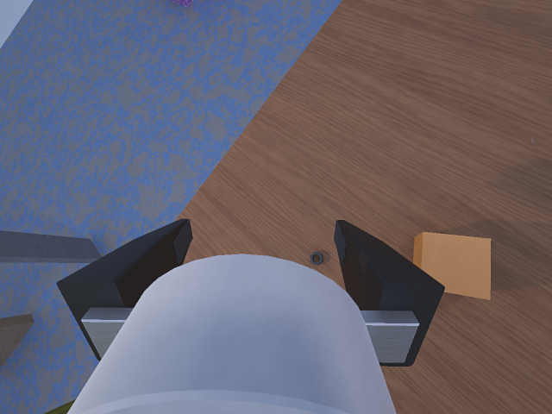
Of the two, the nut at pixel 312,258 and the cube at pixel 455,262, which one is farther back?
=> nut
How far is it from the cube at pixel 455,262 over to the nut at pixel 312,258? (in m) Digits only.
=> 0.13
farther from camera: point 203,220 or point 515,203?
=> point 203,220
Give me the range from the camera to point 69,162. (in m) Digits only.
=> 1.98
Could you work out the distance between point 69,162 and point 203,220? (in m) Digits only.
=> 2.28
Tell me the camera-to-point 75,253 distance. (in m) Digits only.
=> 1.51
